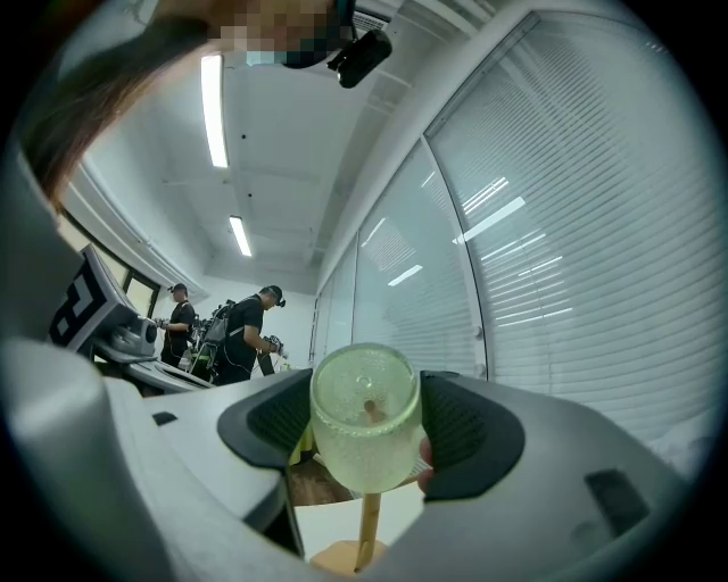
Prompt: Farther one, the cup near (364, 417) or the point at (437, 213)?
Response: The point at (437, 213)

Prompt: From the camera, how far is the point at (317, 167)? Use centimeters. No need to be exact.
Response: 209 cm

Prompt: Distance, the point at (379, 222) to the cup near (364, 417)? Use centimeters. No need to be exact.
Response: 138 cm

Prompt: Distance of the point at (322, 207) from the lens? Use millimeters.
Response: 2700 mm

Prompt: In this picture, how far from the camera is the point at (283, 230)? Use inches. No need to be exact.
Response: 130 in

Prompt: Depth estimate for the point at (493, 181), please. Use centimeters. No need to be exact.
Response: 45 cm

